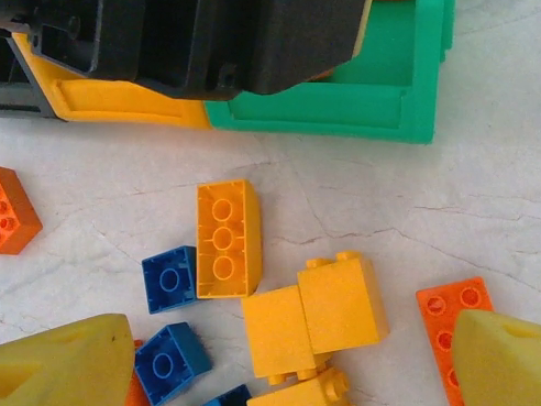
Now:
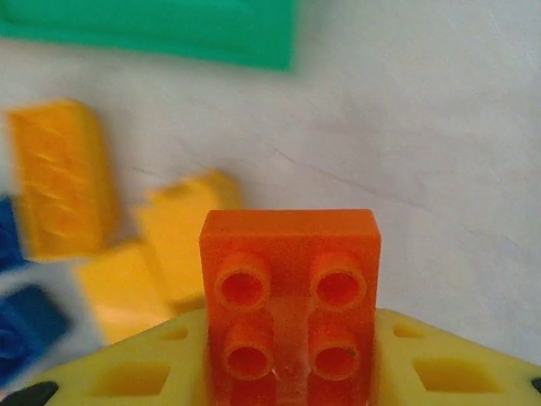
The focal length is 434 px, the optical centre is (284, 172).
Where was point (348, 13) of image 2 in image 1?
[451, 126]
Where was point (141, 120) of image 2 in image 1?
[289, 200]
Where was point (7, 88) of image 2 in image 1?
[197, 175]
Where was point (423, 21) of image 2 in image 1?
[512, 131]
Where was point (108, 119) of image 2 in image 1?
[265, 199]
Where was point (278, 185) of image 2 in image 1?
[393, 255]
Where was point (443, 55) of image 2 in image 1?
[530, 156]
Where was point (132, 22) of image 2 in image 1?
[300, 126]
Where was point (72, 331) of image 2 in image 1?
[212, 369]
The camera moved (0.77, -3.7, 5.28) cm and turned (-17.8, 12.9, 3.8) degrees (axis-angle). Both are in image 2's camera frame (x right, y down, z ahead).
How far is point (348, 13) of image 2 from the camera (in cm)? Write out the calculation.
In image 1: (451, 126)
Lens distortion: small
Corrected for the turn = (451, 126) rotated by (17.8, -12.9, -3.8) degrees = (347, -21)
Disparity in y = -21 - 13 = -34 px
Pixels from centre = -21 - 172 = -193 px
Depth = (focal length * move down - pixels from centre * move ahead) / disparity = (434 * (-3.7) - (-193) * 5.28) / (-34) = (-1605.8 - (-1019.04)) / (-34) = -586.76 / (-34) = 17.3 cm
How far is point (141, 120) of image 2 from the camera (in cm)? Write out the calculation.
In image 1: (289, 200)
Lens distortion: small
Corrected for the turn = (289, 200) rotated by (17.8, -12.9, -3.8) degrees = (185, 64)
Disparity in y = 64 - 120 = -56 px
Pixels from centre = 64 - 172 = -108 px
Depth = (focal length * move down - pixels from centre * move ahead) / disparity = (434 * (-3.7) - (-108) * 5.28) / (-56) = (-1605.8 - (-570.24)) / (-56) = -1035.56 / (-56) = 18.5 cm
